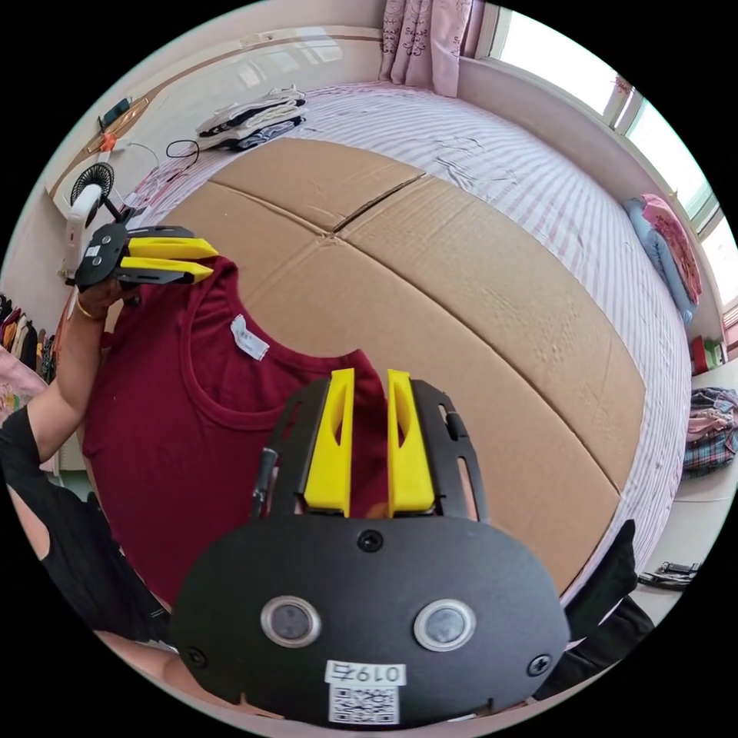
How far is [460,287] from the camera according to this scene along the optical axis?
26.9cm

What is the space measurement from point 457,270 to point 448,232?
7.9cm

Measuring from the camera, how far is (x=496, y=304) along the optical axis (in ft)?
0.86

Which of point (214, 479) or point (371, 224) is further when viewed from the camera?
point (371, 224)

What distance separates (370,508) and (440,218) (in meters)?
0.43

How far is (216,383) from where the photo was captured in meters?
0.23

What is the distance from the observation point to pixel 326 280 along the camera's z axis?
270 mm

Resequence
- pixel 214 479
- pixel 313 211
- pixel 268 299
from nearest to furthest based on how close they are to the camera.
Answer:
pixel 214 479 < pixel 268 299 < pixel 313 211

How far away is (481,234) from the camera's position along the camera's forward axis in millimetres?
292

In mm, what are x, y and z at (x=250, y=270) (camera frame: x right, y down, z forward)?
(-175, -152, 274)

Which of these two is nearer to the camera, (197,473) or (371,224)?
(197,473)

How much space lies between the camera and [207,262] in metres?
0.27

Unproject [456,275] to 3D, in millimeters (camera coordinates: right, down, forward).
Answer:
(124, -137, 273)

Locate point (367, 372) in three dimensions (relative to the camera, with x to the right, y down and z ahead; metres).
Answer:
(0.000, -0.001, 0.216)

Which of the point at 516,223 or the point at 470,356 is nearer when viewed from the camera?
the point at 470,356

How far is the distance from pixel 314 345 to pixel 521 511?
340 mm

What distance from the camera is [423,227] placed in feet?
0.96

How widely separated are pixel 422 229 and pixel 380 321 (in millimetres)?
181

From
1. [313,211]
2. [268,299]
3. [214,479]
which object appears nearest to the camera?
[214,479]

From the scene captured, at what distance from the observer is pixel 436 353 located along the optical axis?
0.25 m

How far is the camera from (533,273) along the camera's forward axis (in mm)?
278

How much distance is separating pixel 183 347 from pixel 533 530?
550 millimetres

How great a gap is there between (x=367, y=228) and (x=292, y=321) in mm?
187
